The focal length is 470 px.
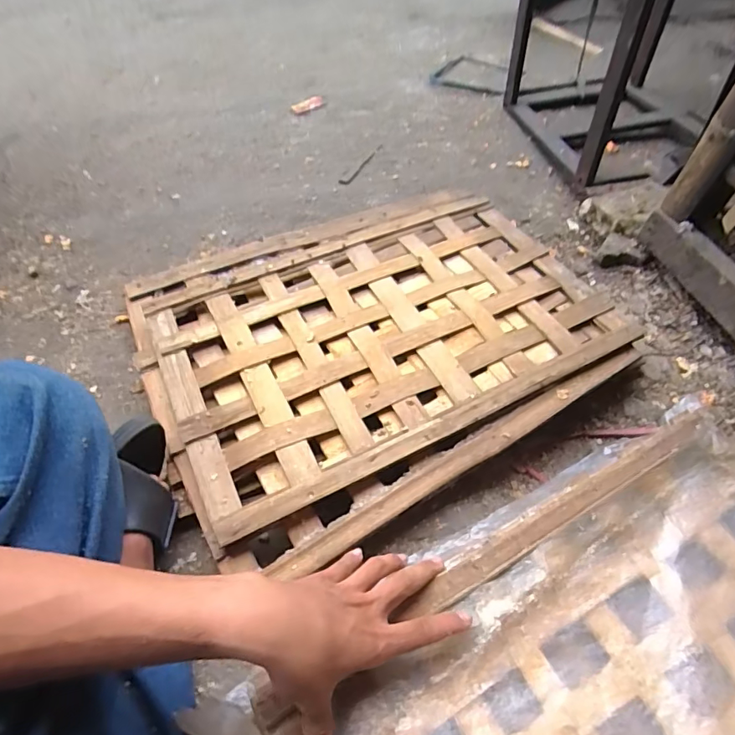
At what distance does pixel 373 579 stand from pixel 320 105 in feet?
3.38

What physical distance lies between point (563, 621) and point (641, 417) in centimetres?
30.9

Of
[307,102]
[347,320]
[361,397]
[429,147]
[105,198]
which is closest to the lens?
[361,397]

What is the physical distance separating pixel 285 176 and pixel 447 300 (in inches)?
18.19

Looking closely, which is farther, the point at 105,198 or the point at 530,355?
the point at 105,198

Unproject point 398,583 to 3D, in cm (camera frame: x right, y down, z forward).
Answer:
(2.5, 17.1, 37.6)

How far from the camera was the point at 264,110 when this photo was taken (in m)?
1.04

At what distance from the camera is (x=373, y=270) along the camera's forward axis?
2.151 feet

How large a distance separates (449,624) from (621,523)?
0.20 metres

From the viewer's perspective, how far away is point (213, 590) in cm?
29.5

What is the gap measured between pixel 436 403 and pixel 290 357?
181mm

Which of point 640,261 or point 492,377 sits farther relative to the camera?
point 640,261

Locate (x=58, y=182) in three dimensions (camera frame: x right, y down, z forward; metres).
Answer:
(-0.568, -0.339, 0.873)

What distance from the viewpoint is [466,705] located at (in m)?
0.36

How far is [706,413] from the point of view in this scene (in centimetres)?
50.9

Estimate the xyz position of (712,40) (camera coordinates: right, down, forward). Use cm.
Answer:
(92.8, -87.9, 127.7)

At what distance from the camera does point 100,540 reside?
34.6 centimetres

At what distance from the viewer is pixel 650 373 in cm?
63.6

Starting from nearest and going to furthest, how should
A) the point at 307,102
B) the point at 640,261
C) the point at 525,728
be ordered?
the point at 525,728 → the point at 640,261 → the point at 307,102

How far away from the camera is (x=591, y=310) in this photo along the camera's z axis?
2.032ft

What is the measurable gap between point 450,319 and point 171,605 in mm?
441

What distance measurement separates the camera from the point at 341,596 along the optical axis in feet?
1.14

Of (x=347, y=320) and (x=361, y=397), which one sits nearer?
(x=361, y=397)
